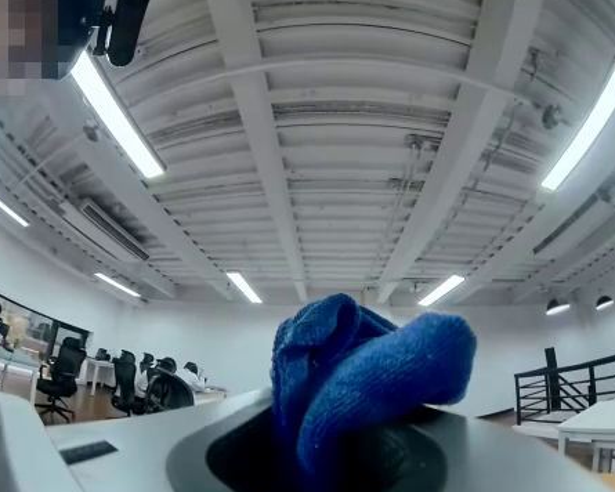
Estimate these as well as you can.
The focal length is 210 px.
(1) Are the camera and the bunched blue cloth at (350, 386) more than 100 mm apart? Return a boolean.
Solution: False
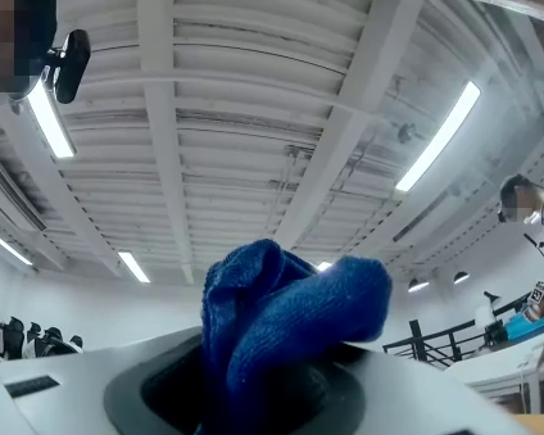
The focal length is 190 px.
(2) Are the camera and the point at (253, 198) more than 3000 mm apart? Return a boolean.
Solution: False
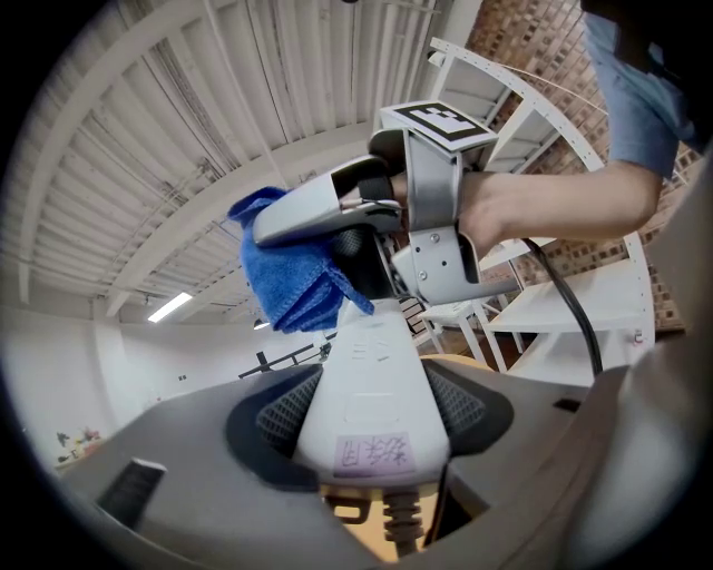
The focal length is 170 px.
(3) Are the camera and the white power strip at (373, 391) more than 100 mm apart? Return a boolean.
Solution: False
